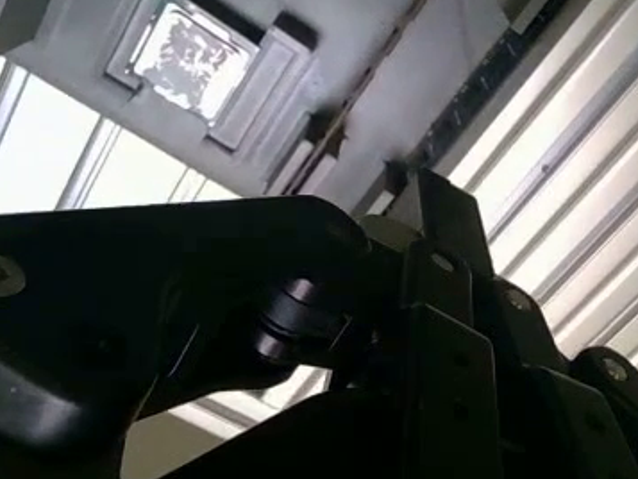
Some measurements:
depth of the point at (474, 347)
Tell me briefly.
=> The depth at the point at (474, 347) is 0.093 m.
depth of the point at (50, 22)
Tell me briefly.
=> The depth at the point at (50, 22) is 0.271 m.
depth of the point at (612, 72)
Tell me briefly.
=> The depth at the point at (612, 72) is 0.261 m.
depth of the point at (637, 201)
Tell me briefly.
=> The depth at the point at (637, 201) is 0.286 m.
